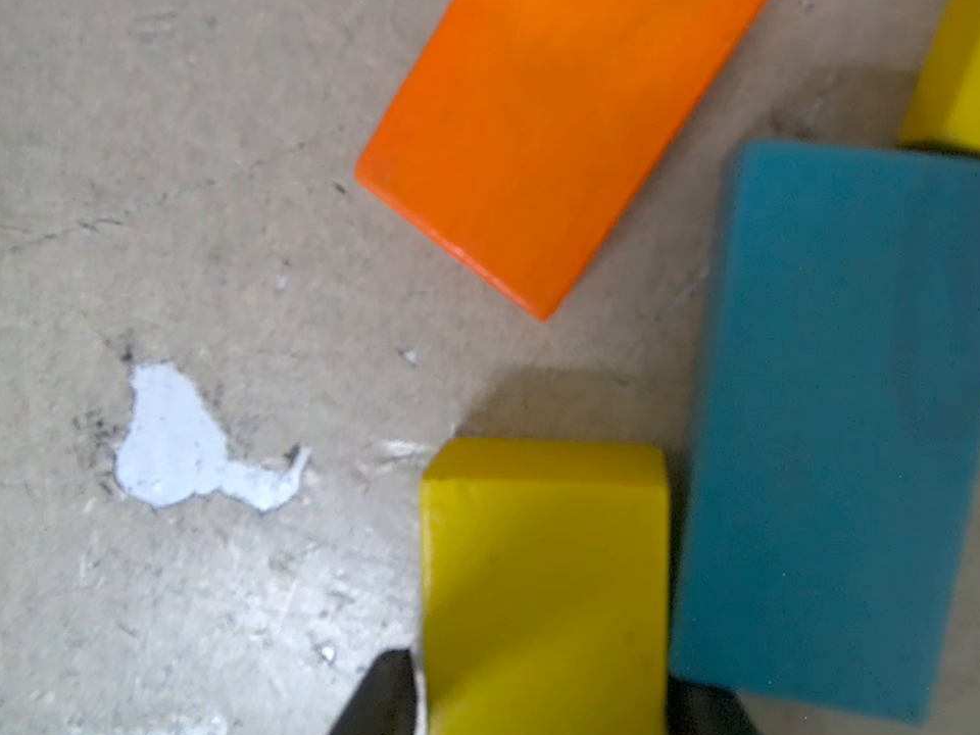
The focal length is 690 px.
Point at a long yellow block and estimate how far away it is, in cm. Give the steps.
Pixel: (540, 518)
Edge pixels: (425, 675), (665, 675)
Size in pixels = 665 - 425 = 240 px
Real size ≈ 2.9 cm
Depth = focal length · real size / size in pixels = 690 · 2.9 / 240 = 8.3 cm
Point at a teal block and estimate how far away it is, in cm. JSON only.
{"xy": [867, 250], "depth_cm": 7.2}
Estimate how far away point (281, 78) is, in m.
0.095
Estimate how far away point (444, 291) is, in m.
0.095
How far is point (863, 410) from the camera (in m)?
0.074
